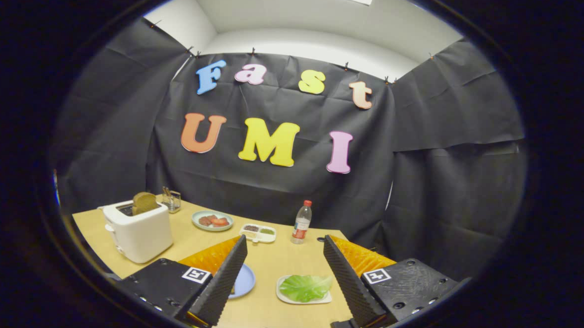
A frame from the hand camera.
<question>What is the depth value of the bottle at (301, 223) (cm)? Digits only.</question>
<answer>63.6</answer>
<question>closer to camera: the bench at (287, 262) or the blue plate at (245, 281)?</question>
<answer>blue plate</answer>
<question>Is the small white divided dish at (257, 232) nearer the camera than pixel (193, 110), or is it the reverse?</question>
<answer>small white divided dish at (257, 232)</answer>
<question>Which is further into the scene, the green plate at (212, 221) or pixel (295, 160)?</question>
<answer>pixel (295, 160)</answer>
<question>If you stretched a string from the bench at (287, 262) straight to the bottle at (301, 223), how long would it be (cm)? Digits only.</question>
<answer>21.5</answer>
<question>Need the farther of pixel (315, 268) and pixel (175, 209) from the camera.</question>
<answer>pixel (175, 209)</answer>
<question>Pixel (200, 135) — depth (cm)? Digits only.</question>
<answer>94.7</answer>
